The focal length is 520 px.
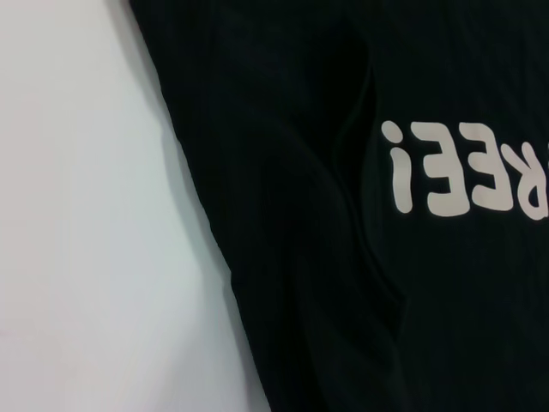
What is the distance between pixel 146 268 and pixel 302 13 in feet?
0.50

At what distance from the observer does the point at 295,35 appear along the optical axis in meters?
0.26

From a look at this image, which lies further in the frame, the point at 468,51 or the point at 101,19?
the point at 468,51

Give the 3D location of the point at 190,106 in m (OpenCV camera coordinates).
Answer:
(-0.032, -0.042, 0.211)

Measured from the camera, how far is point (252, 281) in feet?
0.66

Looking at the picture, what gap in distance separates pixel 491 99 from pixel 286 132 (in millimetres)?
179

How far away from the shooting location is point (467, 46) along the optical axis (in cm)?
33.4

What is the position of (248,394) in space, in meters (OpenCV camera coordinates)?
(-0.008, 0.069, 0.196)

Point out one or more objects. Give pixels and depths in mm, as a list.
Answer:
- shirt (299,224): 207 mm

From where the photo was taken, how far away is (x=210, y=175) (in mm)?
208

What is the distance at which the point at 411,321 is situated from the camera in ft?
0.80

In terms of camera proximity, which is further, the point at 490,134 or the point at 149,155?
the point at 490,134

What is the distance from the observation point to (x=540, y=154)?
342mm

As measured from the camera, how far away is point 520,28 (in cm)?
37.3

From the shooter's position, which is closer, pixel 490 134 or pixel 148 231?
pixel 148 231

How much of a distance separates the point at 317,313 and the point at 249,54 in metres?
0.12

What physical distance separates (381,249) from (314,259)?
54mm

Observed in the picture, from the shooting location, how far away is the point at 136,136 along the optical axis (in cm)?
20.1
